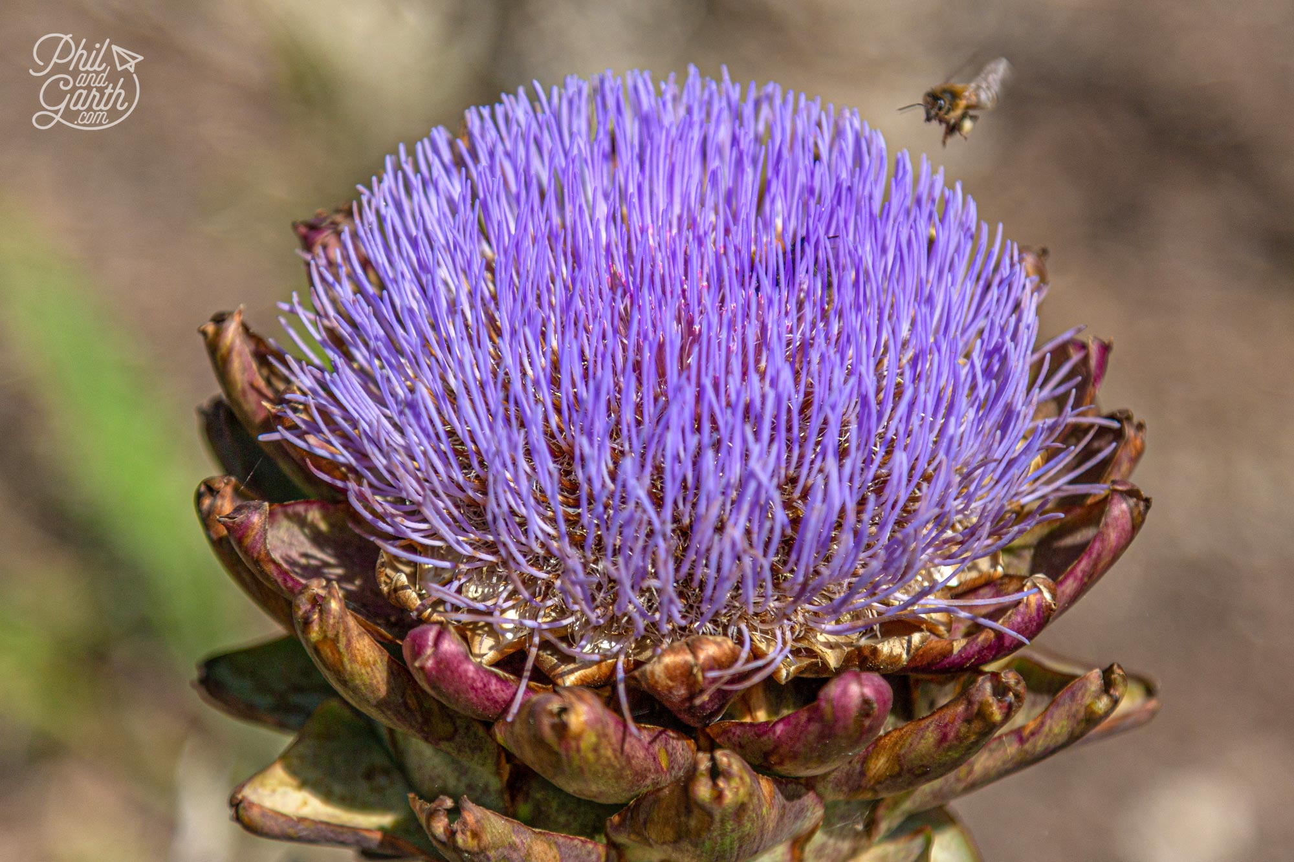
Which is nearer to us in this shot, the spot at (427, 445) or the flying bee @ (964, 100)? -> the spot at (427, 445)
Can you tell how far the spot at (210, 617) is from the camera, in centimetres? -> 33.6 cm
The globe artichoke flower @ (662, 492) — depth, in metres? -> 0.194 m
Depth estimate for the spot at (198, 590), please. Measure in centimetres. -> 33.5 cm
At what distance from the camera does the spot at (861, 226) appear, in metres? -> 0.211 m
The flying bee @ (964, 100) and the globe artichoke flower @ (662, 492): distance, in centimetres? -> 9.2 cm
